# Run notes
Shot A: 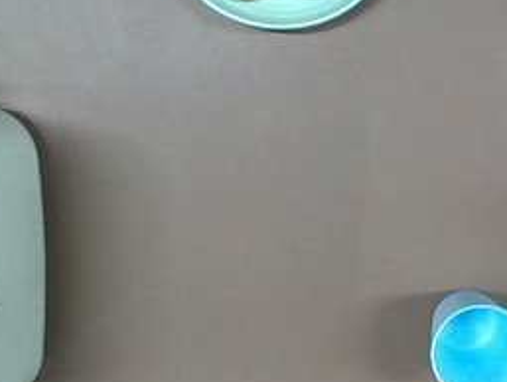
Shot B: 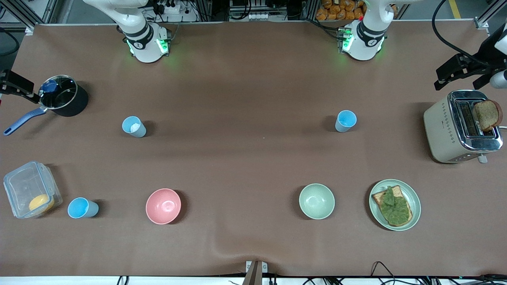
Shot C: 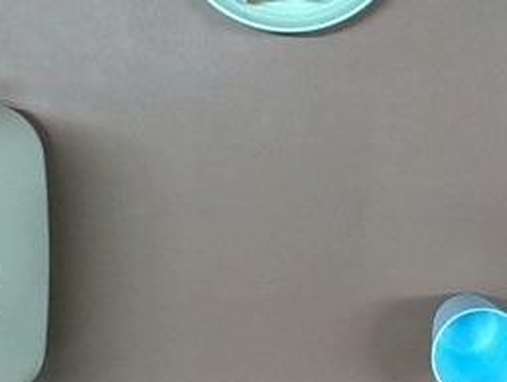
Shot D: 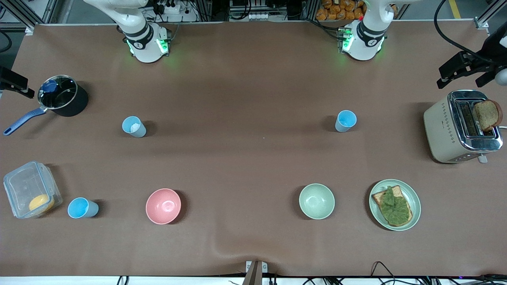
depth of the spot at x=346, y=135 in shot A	64.3cm
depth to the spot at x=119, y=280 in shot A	68.5cm
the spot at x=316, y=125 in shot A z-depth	64.5cm
